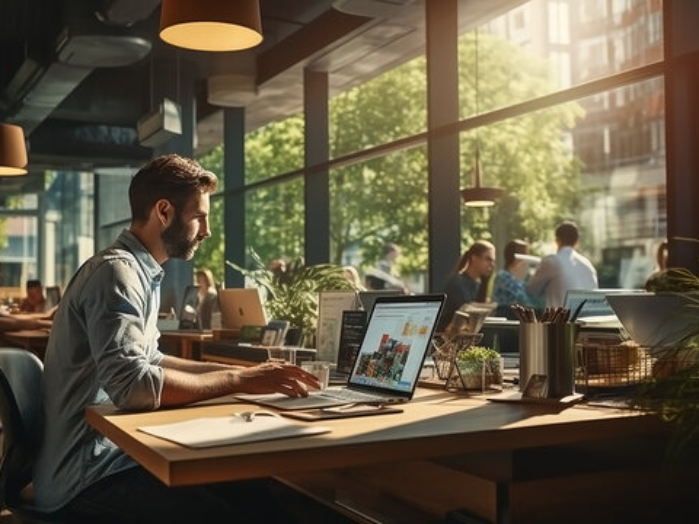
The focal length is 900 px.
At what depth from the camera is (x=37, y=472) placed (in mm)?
2260

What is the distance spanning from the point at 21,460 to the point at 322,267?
107 inches

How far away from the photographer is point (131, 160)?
1326 centimetres

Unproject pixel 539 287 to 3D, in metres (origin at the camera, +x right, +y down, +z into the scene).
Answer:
(1.60, 0.21, 7.61)

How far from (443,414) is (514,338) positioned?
11.3 ft

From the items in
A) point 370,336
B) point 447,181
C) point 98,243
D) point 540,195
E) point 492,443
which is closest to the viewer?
point 492,443

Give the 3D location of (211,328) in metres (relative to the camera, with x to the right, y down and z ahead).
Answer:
(-0.92, 0.45, 6.01)

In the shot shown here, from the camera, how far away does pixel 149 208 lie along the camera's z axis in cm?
245

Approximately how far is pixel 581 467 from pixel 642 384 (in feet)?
0.81

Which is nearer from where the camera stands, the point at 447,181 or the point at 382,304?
the point at 382,304

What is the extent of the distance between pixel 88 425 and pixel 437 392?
96 centimetres

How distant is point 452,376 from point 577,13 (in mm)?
22737

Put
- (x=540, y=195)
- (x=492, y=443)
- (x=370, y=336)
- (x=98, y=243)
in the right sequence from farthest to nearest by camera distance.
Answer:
1. (x=540, y=195)
2. (x=98, y=243)
3. (x=370, y=336)
4. (x=492, y=443)

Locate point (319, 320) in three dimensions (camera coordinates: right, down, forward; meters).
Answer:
(-0.12, 0.23, 3.55)

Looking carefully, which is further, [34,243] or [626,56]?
[626,56]

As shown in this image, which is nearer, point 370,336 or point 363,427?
point 363,427

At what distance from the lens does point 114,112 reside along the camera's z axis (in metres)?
11.0

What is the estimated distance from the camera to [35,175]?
16.3m

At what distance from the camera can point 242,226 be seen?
11084 mm

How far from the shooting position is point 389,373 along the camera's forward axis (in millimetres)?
2430

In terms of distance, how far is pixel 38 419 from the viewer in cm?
245

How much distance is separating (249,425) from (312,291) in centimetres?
280

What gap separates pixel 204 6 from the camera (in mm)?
3711
